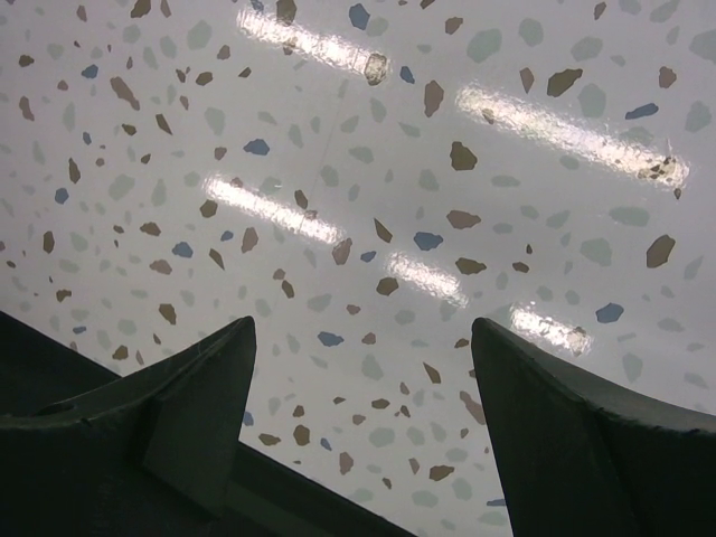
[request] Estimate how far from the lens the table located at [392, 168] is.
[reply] Roughly 286 mm.
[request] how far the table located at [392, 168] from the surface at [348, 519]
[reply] About 279 mm.
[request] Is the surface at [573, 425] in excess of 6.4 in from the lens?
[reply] No
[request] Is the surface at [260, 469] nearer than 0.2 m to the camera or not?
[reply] No
